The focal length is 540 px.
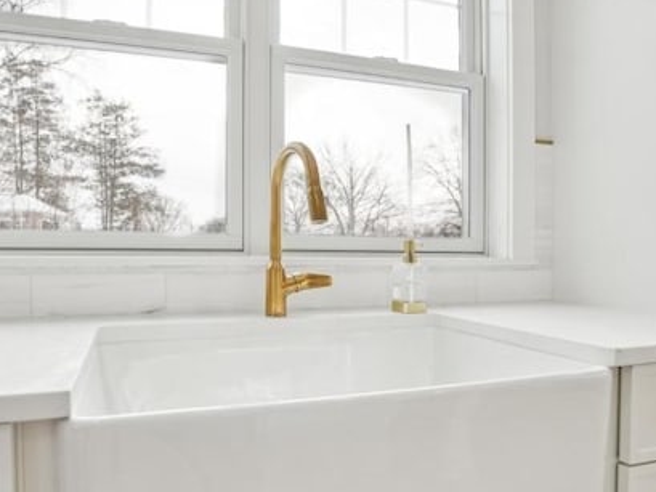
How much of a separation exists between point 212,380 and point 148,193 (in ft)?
1.82

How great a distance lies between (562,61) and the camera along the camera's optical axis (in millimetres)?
1762

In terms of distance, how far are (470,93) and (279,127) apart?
0.71 metres

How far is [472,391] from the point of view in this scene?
0.79 meters

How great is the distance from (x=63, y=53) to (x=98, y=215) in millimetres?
413

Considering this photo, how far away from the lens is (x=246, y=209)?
1444 mm

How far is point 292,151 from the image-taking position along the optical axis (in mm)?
1226

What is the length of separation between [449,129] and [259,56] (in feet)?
2.30

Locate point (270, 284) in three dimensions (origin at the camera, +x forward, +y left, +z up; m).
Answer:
(1.25, 0.14, -0.09)

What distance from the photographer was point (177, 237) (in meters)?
1.40

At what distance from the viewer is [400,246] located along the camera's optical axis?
66.4 inches

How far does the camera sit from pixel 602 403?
0.90 meters

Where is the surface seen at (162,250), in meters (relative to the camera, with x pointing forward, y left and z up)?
(1.39, 0.43, -0.01)

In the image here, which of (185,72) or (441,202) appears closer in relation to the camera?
(185,72)

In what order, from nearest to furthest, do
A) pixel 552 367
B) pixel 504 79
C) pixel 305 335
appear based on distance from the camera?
1. pixel 552 367
2. pixel 305 335
3. pixel 504 79

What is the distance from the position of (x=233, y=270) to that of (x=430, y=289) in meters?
0.58

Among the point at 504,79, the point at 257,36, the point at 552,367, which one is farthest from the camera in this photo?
the point at 504,79

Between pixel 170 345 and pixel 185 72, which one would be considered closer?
pixel 170 345

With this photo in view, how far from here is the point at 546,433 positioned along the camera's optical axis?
2.80 feet

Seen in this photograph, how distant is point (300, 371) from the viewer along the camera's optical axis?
3.93ft

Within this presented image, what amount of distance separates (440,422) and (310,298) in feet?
2.32

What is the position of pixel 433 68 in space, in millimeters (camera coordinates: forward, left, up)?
(1761, -331, 565)

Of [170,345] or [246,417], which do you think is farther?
[170,345]
